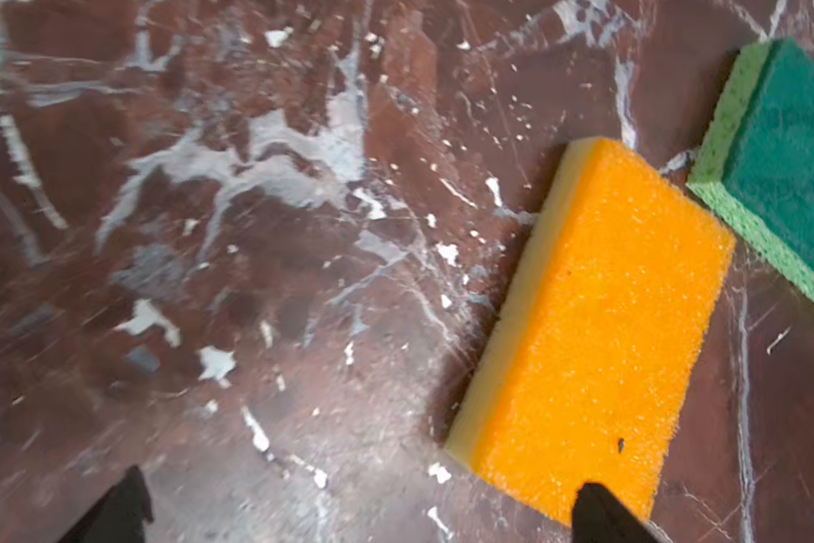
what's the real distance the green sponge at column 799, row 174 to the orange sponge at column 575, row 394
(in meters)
0.136 m
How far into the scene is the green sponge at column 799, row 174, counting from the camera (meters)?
0.229 m
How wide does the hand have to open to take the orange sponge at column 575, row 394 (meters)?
0.071 m
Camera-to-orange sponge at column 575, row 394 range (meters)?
0.183 m
